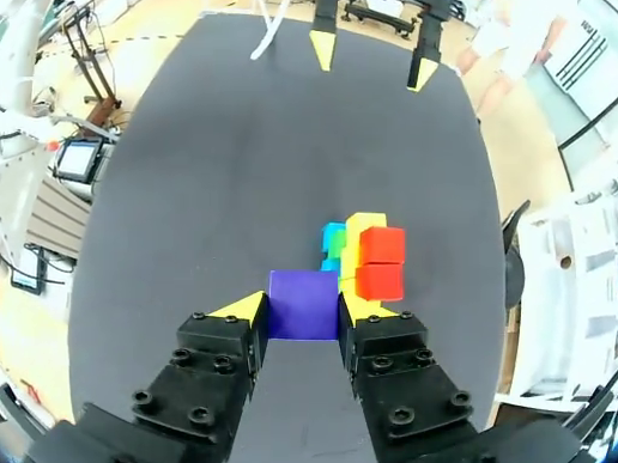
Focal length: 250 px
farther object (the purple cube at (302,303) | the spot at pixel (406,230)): the spot at pixel (406,230)
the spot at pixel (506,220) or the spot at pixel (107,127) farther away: the spot at pixel (107,127)
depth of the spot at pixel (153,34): 1.290 metres
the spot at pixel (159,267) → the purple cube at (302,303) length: 0.247 metres
